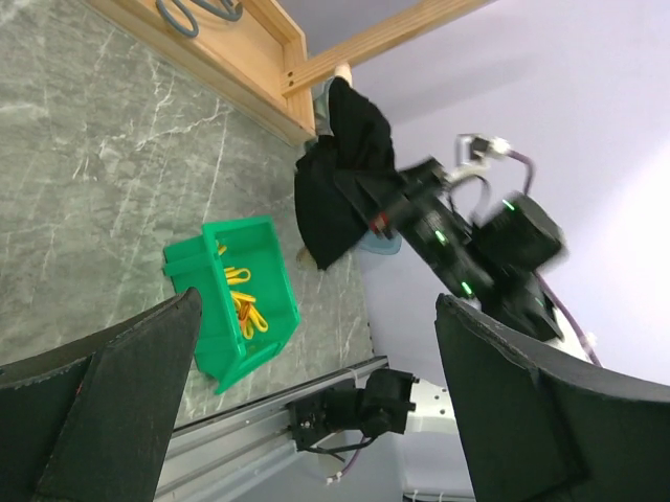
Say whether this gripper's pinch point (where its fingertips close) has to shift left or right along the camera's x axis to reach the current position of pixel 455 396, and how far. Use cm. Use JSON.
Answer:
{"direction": "right", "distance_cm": 4.3}

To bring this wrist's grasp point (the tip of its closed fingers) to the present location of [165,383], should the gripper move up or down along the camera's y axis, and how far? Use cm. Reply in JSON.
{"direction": "down", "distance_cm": 2.1}

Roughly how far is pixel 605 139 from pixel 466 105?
27.9 centimetres

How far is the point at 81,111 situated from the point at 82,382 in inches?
16.48

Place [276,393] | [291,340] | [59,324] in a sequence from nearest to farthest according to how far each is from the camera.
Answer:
[59,324] → [276,393] → [291,340]

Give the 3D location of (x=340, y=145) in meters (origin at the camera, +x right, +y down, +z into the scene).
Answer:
(0.008, -0.122, 0.463)

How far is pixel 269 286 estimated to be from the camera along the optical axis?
20.64 inches

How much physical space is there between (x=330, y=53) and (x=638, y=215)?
2.056 feet

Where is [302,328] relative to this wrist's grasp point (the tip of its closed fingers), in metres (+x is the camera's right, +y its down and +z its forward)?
(-0.045, 0.105, 0.518)

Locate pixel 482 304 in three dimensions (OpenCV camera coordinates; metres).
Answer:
(0.158, 0.055, 0.435)

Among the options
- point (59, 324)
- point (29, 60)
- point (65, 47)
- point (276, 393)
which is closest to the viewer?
point (59, 324)

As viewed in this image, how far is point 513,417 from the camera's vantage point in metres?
0.085

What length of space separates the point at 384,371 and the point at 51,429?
1.888 ft

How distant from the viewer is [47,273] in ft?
1.139

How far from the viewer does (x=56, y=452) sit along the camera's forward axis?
0.242 feet

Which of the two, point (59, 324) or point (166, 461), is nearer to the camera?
point (59, 324)

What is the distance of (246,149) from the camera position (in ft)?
2.098

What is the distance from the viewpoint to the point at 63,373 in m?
0.077

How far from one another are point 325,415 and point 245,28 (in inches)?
25.90

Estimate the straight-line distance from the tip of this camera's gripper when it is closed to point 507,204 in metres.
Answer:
0.292

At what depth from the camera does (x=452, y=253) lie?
1.377 feet

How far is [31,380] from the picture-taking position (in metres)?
0.071

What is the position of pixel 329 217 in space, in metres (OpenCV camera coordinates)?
(-0.005, -0.041, 0.456)

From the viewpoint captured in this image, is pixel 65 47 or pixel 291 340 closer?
pixel 65 47

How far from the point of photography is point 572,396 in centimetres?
6.4

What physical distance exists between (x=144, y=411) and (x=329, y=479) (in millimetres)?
609

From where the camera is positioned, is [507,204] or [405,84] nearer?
[507,204]
